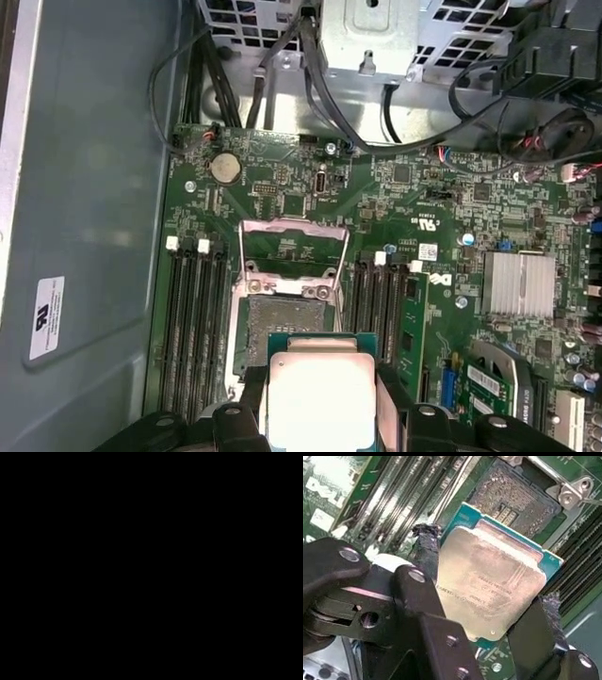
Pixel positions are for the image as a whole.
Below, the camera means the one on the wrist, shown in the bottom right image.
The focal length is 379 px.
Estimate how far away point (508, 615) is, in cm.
15.3
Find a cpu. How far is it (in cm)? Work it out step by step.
Location: (494, 588)
Endpoints: (439, 549), (528, 606)
Size in the image = √((528 − 439)² + (606 − 549)²) = 106 px
Real size ≈ 4.2 cm
Distance from the camera = focal length × real size ÷ size in the image = 379 × 4.2 ÷ 106 = 15.0 cm
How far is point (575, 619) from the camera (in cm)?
27.4
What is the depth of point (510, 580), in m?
0.144
